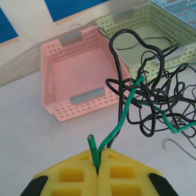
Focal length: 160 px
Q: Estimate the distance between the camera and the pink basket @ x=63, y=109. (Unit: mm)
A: 374
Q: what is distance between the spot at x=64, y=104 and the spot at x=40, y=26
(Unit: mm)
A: 326
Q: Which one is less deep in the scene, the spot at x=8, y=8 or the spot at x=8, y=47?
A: spot at x=8, y=8
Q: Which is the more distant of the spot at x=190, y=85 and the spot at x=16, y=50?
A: spot at x=16, y=50
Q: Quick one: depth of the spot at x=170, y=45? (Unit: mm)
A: 514
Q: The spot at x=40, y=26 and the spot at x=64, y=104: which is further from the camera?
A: spot at x=40, y=26
